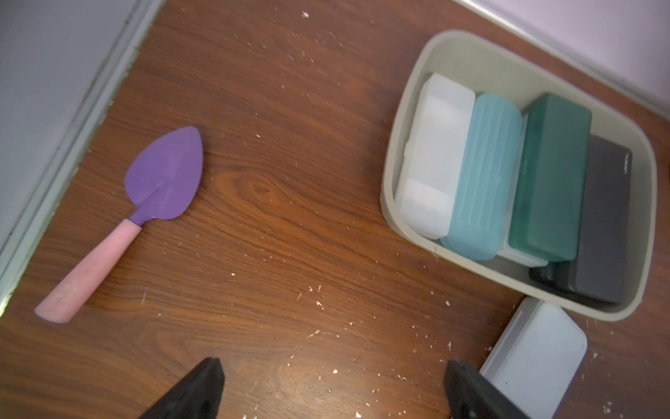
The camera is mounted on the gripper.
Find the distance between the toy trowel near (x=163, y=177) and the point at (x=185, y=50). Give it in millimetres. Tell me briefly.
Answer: Just about 158 mm.
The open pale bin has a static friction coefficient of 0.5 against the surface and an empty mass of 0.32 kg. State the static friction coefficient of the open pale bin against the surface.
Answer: 0.5
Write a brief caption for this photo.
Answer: Trowel and bin of cases on wood
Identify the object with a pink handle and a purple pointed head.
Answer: It is a small trowel, like a toy or garden hand tool.
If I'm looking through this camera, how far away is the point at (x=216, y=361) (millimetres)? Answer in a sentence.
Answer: Its depth is about 86 mm.
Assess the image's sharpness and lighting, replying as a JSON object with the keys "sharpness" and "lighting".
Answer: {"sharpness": "slightly soft", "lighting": "dim and uneven"}
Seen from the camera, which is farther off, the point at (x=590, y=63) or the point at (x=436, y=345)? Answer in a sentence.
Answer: The point at (x=590, y=63) lies farther out.
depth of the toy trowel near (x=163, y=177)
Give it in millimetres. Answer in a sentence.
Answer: I'd estimate 270 mm.
